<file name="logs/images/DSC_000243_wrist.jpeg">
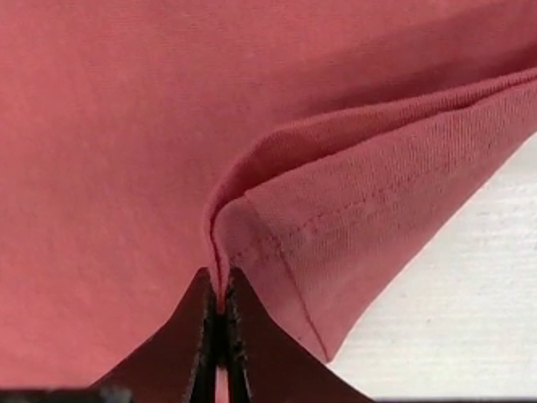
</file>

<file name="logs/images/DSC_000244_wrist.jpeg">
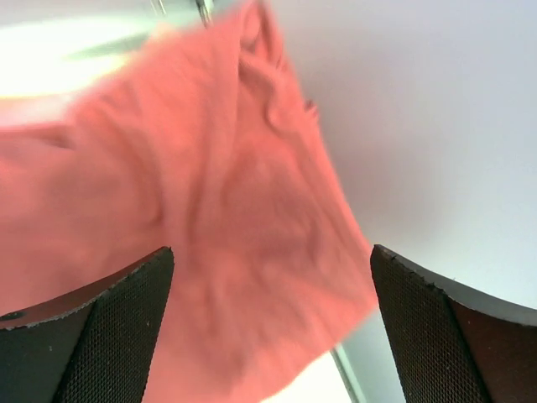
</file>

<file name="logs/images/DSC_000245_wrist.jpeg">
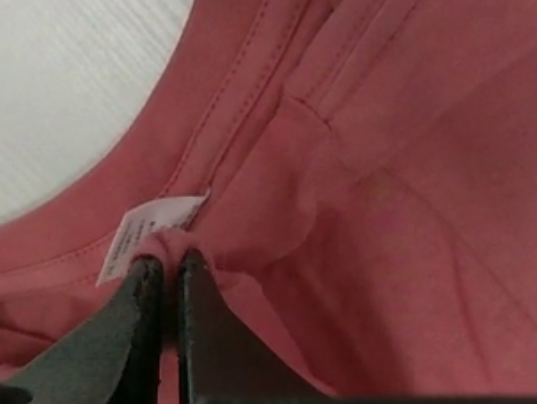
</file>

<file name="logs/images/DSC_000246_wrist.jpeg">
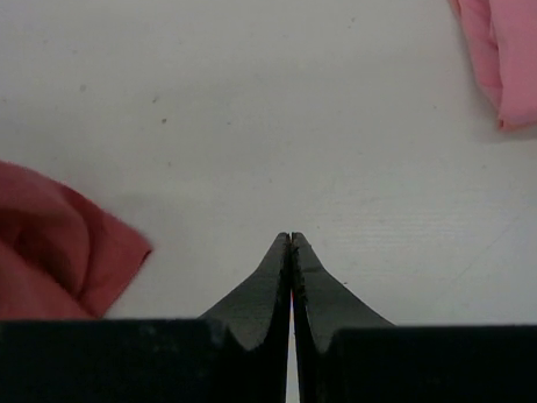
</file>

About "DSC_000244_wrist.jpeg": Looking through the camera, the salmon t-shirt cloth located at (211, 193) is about 212 mm away.
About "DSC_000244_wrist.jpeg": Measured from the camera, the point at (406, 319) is 107 mm away.
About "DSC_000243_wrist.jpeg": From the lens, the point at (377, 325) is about 207 mm away.
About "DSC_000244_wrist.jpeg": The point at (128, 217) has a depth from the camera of 191 mm.
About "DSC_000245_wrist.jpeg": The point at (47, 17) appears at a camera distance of 193 mm.
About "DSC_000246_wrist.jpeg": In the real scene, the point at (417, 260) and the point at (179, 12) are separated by 360 mm, point to point.
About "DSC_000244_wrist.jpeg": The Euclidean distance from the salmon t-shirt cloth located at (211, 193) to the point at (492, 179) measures 172 mm.
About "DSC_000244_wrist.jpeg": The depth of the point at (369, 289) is 243 mm.
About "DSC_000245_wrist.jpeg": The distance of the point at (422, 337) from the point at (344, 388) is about 30 mm.
